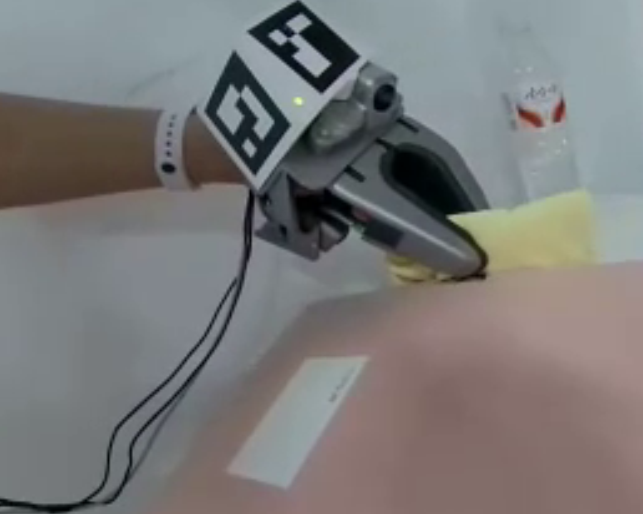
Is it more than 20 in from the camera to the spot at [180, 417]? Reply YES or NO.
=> NO
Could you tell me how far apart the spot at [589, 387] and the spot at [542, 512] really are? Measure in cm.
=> 5.5
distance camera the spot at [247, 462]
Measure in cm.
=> 19.5
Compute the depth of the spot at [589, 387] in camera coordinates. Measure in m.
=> 0.114
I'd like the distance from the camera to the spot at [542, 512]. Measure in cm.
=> 8.9
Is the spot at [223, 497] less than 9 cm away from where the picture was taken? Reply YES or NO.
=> NO
